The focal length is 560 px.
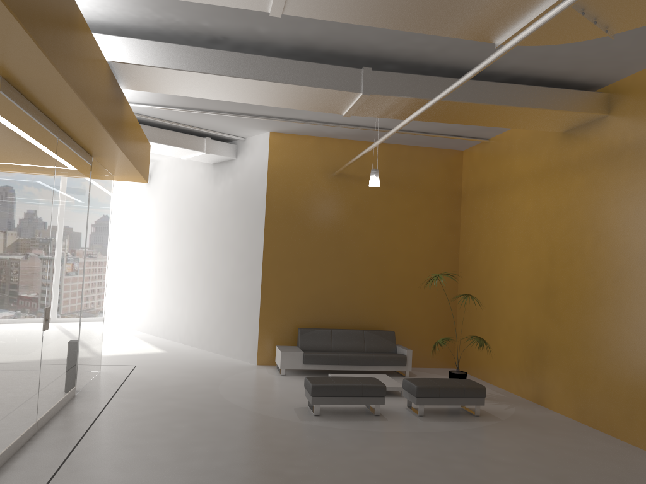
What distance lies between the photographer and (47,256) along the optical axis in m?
5.99

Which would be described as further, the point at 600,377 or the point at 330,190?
the point at 330,190

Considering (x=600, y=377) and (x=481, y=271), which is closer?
(x=600, y=377)

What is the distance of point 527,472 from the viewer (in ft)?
17.9

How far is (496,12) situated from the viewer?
4.68m

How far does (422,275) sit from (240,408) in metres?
5.31

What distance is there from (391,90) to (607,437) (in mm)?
5013

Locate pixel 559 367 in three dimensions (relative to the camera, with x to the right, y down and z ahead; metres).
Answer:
(3.40, 1.81, 8.05)

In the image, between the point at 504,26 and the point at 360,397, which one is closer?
the point at 504,26

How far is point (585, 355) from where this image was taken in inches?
295

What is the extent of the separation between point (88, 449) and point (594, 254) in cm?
651

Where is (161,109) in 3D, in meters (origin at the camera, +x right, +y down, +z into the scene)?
(-2.78, -2.29, 9.65)

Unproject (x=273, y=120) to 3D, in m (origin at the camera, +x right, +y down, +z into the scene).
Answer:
(-0.86, -2.13, 9.77)

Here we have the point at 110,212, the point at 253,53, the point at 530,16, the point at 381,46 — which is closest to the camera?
the point at 530,16

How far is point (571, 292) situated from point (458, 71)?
346 cm

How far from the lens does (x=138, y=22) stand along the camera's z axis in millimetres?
6166

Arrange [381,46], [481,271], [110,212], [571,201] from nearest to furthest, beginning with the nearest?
[381,46]
[571,201]
[110,212]
[481,271]

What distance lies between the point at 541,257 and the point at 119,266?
11.9m

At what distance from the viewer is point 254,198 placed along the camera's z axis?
11103 millimetres

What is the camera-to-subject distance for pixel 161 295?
13.9 meters

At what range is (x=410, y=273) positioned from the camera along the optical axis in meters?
11.3

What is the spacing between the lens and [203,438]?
6037 mm

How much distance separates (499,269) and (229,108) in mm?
5441
